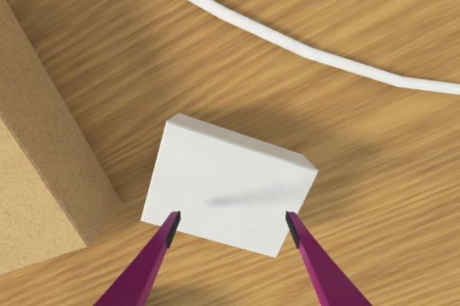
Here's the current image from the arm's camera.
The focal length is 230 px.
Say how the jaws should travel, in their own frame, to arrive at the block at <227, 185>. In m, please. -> left by 0.003; up by 0.010; forward by 0.008
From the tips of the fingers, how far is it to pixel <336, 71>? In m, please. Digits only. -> 0.084
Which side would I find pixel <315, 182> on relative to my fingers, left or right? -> right
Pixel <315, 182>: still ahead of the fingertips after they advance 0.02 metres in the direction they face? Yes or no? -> Yes.
